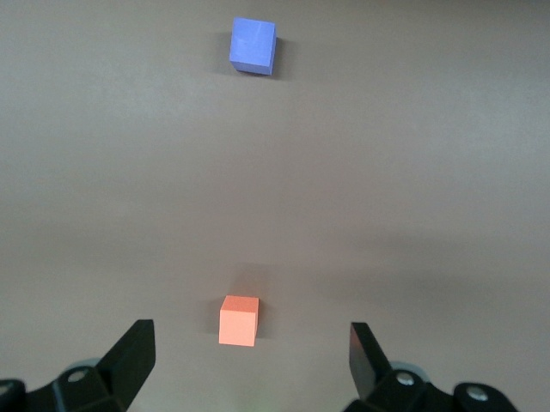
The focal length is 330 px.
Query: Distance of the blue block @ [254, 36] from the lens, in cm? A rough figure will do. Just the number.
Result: 48
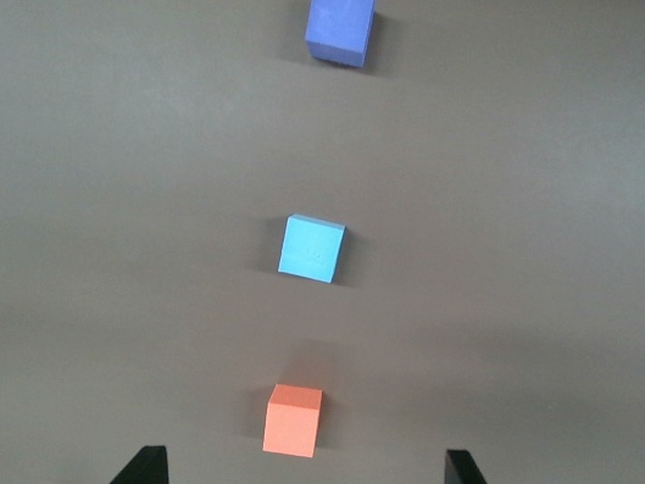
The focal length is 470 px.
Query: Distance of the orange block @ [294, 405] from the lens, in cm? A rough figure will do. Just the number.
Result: 56
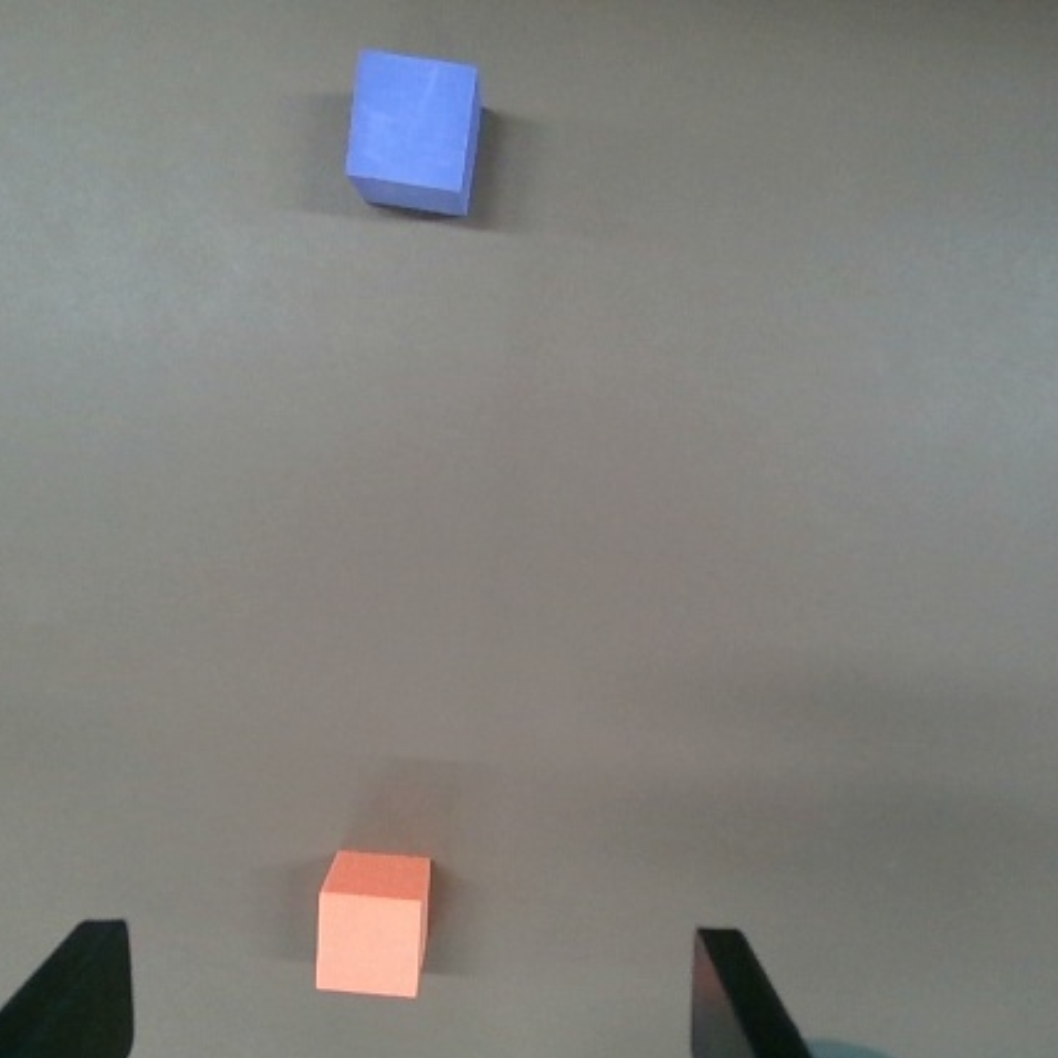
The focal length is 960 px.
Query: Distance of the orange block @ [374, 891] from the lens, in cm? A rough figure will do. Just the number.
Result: 57
